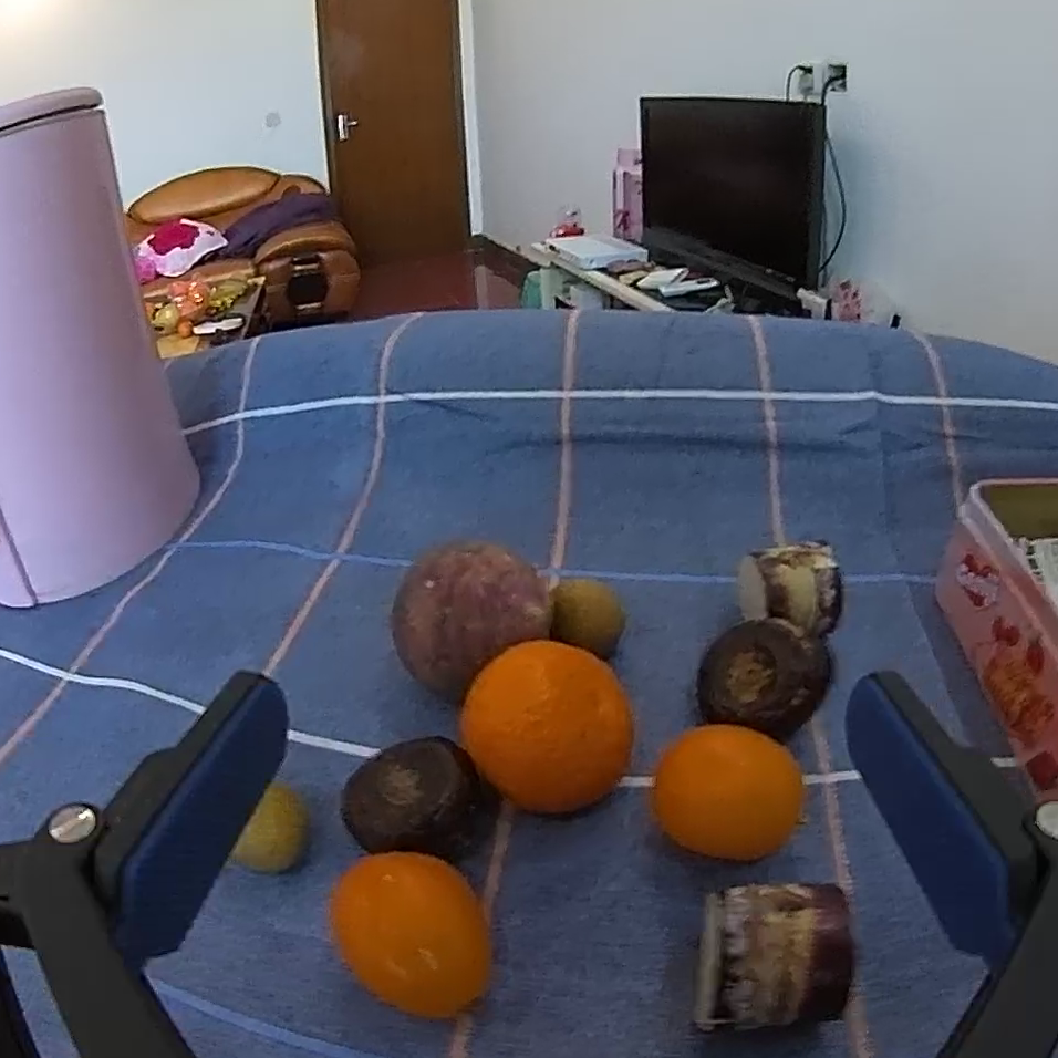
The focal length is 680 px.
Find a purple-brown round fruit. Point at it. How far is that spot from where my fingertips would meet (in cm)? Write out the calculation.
Where the fingertips would meet: pixel (562, 661), depth ≈ 13.1 cm
Purple-brown round fruit: pixel (469, 599), depth ≈ 18.9 cm
Forward = object depth - fingertip depth = 18.9 - 13.1 = 5.8 cm
Right of the fingertips ≈ -2.6 cm
Down from the fingertips ≈ -0.2 cm
Total distance = √(forward² + right² + down²) = √(5.8² + (-2.6)² + (-0.2)²) = 6.4 cm
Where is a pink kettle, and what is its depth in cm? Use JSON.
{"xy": [58, 444], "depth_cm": 22.7}
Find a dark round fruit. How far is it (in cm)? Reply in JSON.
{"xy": [419, 794], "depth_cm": 15.2}
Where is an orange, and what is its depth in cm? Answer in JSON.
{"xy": [549, 714], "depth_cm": 15.8}
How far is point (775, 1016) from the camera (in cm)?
10.1
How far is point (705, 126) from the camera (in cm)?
160.5
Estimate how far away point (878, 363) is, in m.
0.29
